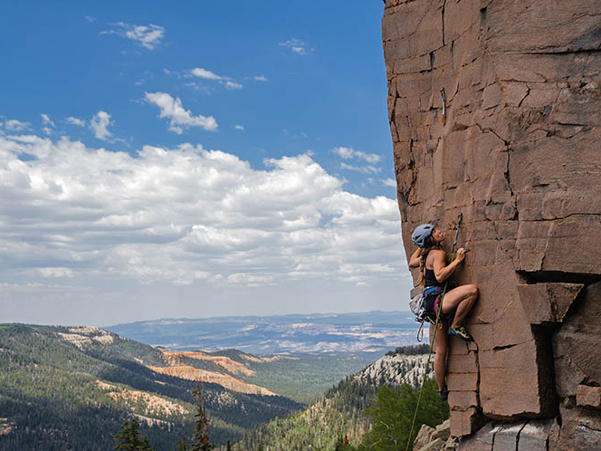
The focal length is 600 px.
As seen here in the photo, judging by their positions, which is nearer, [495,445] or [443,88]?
[495,445]

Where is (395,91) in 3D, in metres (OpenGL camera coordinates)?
(1.96, 2.71, -12.18)

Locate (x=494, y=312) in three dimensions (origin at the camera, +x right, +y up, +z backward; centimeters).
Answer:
(314, -141, -941)

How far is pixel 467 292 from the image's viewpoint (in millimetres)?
9650

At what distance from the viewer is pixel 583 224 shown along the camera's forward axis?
8448 mm

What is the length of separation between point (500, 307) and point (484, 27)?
4515mm

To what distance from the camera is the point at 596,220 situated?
834 centimetres

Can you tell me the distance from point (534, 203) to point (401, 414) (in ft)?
109

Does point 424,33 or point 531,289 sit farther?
point 424,33

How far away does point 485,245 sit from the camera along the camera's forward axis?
9563mm

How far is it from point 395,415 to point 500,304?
1298 inches

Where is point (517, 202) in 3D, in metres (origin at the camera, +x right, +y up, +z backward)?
(3.38, 0.36, -9.09)

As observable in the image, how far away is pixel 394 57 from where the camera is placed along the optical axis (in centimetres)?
1216

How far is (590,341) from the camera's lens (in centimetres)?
835

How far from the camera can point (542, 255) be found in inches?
344

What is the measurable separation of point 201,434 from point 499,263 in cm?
5528

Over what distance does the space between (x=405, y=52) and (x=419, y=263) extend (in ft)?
14.0

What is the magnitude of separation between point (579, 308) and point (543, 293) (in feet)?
1.89

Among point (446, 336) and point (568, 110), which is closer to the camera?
point (568, 110)

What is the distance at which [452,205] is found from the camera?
10392 mm

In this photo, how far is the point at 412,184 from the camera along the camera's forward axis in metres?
12.2
